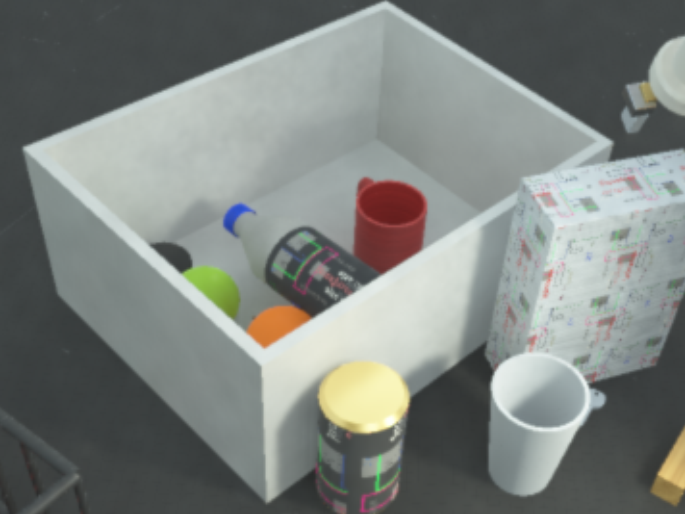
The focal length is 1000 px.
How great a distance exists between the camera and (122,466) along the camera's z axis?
2.715ft

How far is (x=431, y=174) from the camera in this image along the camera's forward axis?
1.096 metres

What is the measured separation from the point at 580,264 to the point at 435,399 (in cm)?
19.4

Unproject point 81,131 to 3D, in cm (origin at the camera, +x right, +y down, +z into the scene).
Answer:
(-21.2, -10.3, 86.1)

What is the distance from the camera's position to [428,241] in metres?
1.025

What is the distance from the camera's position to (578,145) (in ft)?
2.969

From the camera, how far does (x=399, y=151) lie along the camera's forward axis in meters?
1.123

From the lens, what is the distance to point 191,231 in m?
1.021

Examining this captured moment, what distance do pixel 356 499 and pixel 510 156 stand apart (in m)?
0.389

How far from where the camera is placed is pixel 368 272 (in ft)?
2.807

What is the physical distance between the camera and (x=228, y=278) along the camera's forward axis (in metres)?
0.905

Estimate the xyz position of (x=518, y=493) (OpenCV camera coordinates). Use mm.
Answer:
(145, 196, 810)
